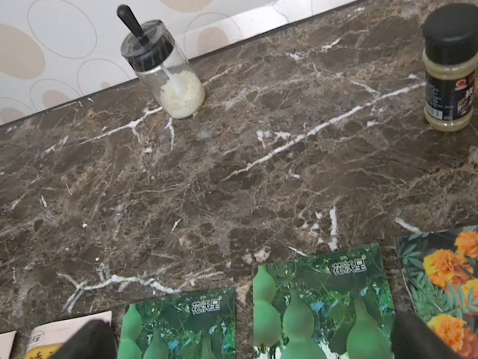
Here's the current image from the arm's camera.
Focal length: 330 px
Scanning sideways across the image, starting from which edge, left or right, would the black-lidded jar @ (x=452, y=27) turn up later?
left
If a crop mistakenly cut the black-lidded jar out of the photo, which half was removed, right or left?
right
